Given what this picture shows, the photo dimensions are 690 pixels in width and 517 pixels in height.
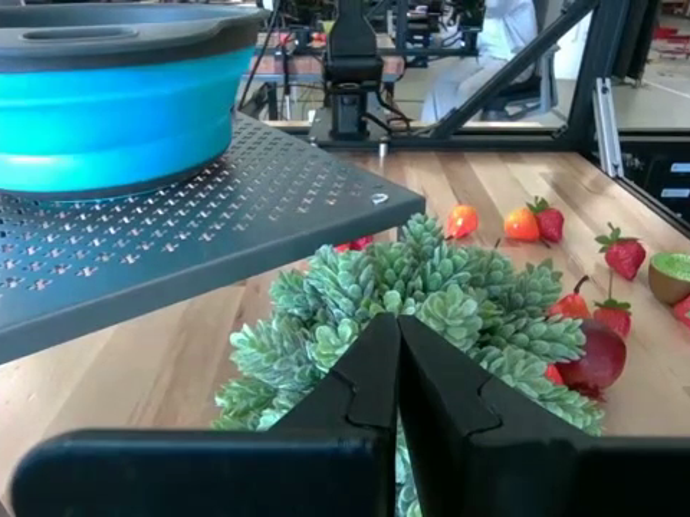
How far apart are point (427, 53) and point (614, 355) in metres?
2.900

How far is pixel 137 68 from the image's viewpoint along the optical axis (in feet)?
0.644

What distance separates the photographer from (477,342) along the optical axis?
0.563ft

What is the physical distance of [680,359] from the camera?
348 mm

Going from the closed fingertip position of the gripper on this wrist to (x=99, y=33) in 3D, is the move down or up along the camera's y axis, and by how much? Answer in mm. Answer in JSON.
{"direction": "up", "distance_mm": 106}

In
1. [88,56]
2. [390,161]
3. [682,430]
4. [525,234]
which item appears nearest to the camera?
[88,56]

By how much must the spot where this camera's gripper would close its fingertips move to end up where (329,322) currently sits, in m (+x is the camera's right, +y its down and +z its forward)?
(-0.018, 0.005, 0.077)

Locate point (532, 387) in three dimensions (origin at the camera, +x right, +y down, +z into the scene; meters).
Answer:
(0.060, 0.041, 0.148)

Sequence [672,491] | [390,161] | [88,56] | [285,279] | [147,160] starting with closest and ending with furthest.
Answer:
[672,491]
[88,56]
[285,279]
[147,160]
[390,161]

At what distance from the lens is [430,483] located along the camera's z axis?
0.075m

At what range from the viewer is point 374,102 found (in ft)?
2.607

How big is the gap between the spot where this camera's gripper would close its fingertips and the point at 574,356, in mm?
95

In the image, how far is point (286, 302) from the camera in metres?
0.213

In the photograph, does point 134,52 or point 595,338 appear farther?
point 595,338

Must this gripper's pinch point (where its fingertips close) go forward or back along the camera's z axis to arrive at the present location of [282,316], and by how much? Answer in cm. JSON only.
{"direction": "forward", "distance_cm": 10.5}

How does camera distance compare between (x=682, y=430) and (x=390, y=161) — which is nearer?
(x=682, y=430)

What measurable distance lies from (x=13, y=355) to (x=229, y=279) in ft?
0.265

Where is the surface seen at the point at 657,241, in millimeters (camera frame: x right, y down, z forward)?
(351, -19, 512)

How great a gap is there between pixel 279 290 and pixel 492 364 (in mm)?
102

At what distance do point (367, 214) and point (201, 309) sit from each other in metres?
0.234

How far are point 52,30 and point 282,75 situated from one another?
2.965 metres

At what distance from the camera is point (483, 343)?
172 millimetres

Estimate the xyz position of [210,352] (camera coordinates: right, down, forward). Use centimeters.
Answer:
(-10.5, 7.4, 36.4)

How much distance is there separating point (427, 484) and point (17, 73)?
204mm

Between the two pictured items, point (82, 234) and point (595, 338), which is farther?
point (595, 338)

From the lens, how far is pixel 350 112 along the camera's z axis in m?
0.765

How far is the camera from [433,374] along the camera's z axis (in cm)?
7.4
